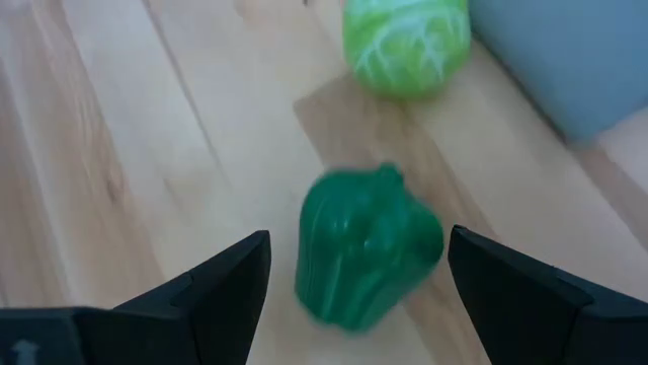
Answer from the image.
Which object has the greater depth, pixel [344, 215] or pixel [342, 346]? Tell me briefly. My answer is pixel [342, 346].
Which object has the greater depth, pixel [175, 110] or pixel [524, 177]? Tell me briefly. My answer is pixel [175, 110].
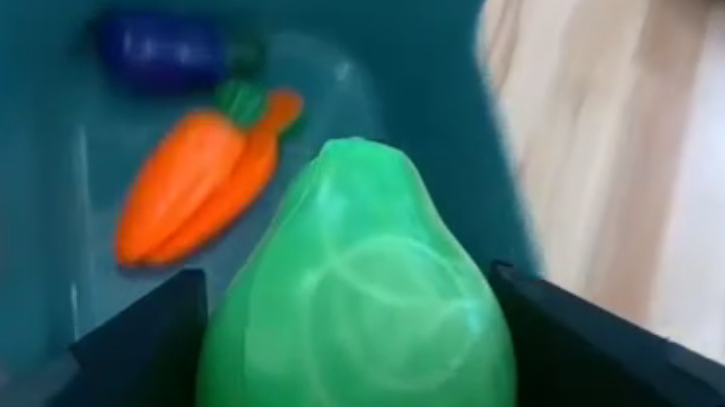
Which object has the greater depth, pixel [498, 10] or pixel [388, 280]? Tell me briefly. My answer is pixel [498, 10].
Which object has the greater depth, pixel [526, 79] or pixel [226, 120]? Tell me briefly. My answer is pixel [526, 79].
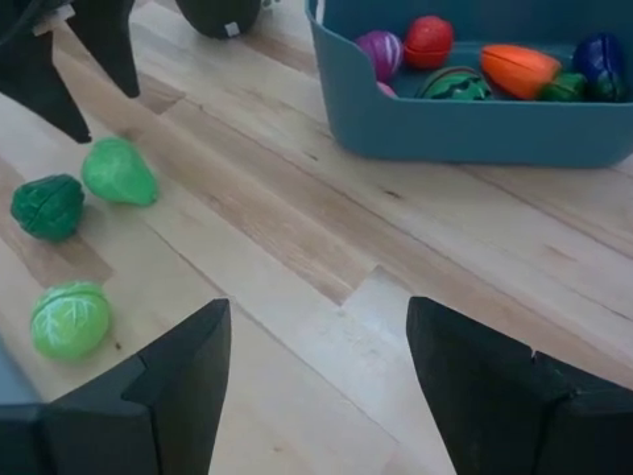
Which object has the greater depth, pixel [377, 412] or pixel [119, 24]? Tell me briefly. My answer is pixel [119, 24].
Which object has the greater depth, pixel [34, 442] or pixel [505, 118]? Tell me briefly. My answer is pixel [505, 118].
